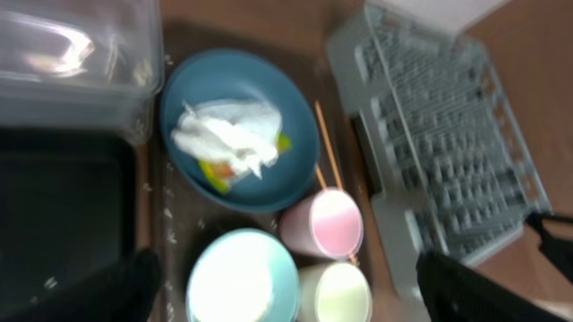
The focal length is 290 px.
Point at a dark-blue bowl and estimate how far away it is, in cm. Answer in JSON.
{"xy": [224, 72], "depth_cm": 37.2}
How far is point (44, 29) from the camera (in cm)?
29.3
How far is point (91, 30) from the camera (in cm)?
31.5
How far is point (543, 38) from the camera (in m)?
0.76
